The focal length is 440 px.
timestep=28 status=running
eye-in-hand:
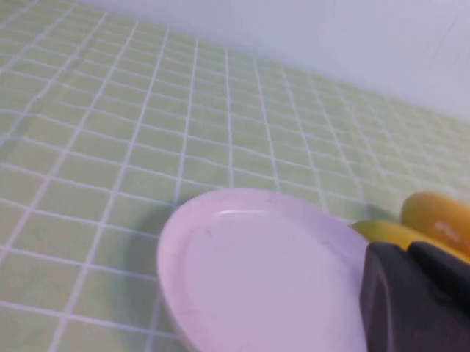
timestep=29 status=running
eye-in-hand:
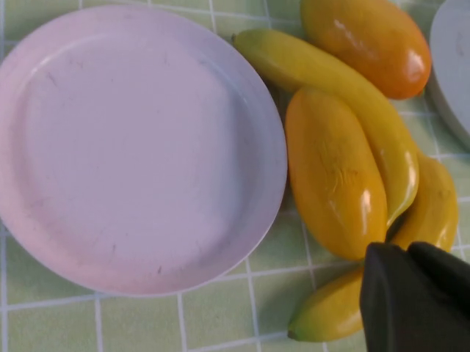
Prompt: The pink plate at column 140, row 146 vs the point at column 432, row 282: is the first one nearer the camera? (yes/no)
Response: No

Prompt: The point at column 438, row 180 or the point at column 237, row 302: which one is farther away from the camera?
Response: The point at column 438, row 180

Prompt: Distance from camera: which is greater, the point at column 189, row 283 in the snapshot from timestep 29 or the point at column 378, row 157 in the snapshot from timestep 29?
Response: The point at column 378, row 157 in the snapshot from timestep 29

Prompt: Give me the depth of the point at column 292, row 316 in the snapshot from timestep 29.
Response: 29.6 centimetres

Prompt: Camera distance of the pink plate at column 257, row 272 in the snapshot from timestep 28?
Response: 31.8 centimetres

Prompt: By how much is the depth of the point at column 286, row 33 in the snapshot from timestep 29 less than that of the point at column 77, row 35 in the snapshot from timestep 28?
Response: 21.1 centimetres

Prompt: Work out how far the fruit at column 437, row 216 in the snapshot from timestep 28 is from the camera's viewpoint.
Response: 38.8 centimetres

